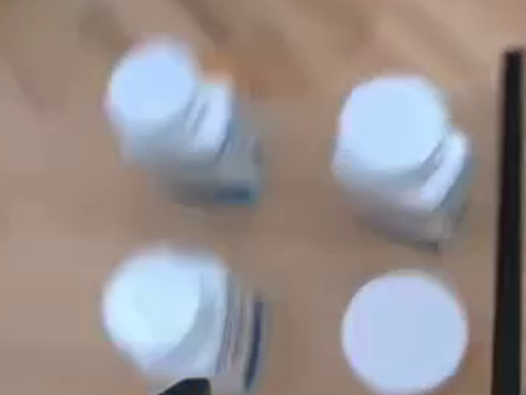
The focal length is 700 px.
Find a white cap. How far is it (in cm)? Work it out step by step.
Pixel: (406, 331)
Edges: (342, 334), (466, 334)
Apparent size = 466 - 342 = 124 px
Real size ~ 4.4 cm
Depth = focal length * real size / apparent size = 700 * 4.4 / 124 = 24.8 cm
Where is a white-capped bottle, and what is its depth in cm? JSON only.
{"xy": [400, 159], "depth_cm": 25.0}
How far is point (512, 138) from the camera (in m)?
0.297
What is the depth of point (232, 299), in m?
0.297
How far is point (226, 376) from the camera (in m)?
0.303
